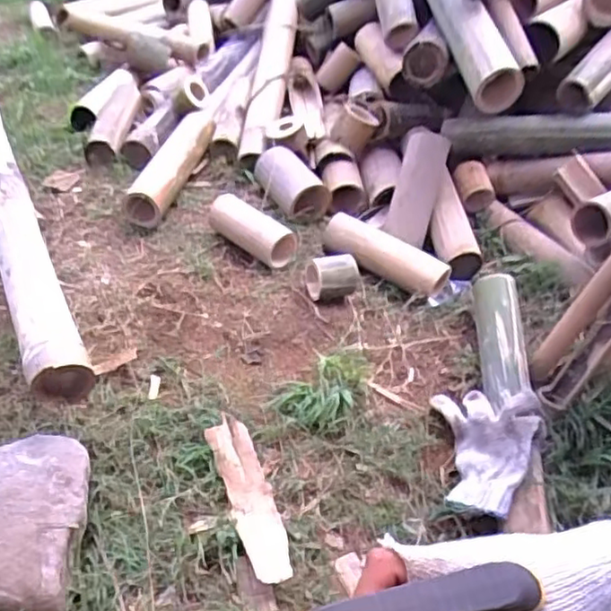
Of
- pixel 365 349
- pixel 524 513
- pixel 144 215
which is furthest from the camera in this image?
pixel 144 215

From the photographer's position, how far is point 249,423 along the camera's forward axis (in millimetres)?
808

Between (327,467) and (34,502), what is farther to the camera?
(327,467)

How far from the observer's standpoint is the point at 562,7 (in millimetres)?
1133

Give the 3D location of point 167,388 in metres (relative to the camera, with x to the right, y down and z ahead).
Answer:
(-0.179, 0.107, 0.811)

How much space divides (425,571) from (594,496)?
505mm

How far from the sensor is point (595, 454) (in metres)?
0.847

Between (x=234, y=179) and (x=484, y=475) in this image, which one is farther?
(x=234, y=179)

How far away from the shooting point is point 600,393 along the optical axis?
2.778ft

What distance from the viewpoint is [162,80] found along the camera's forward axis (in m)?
1.374

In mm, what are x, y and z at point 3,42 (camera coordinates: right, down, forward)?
(-784, -677, 1655)

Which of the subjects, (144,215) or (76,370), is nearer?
(76,370)

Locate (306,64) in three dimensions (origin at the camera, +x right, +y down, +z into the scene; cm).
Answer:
(-0.6, -49.0, 140.3)

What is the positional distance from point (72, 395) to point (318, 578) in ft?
1.119

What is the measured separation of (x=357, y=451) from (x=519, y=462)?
18.4cm

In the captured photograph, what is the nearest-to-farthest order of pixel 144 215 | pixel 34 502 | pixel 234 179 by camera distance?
pixel 34 502
pixel 144 215
pixel 234 179

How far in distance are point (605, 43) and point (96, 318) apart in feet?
2.894

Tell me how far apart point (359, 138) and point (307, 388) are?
1.822ft

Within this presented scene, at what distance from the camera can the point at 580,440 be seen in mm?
852

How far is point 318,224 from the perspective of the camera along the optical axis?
1105 mm

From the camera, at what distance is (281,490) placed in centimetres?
75.5

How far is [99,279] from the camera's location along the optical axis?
0.918 metres

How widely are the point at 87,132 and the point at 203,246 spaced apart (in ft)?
1.237
